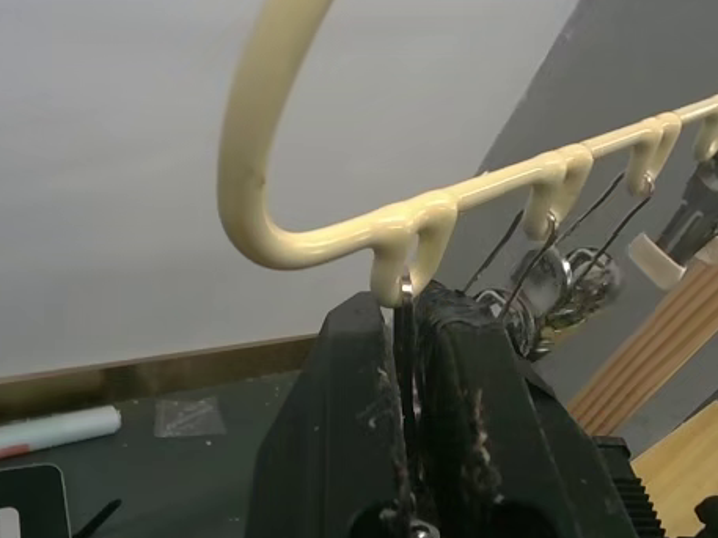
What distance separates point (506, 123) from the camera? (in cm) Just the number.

102.8

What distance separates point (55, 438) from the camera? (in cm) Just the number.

93.7

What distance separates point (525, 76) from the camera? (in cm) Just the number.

97.4

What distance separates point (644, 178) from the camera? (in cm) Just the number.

10.6

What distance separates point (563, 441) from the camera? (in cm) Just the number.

6.7

